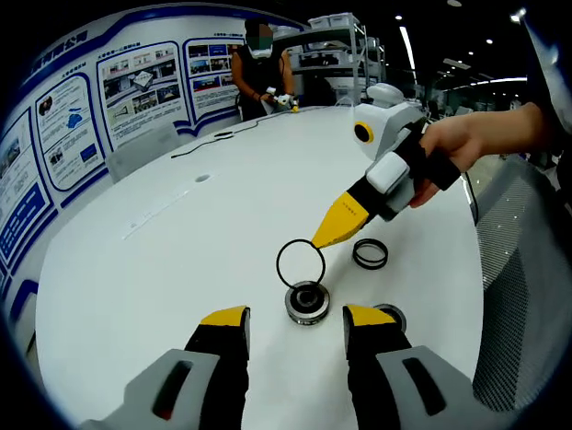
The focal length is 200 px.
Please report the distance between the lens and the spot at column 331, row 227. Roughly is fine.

approximately 15 cm

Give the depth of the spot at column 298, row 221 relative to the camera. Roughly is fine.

approximately 29 cm

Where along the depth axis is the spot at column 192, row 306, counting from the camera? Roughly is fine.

approximately 19 cm

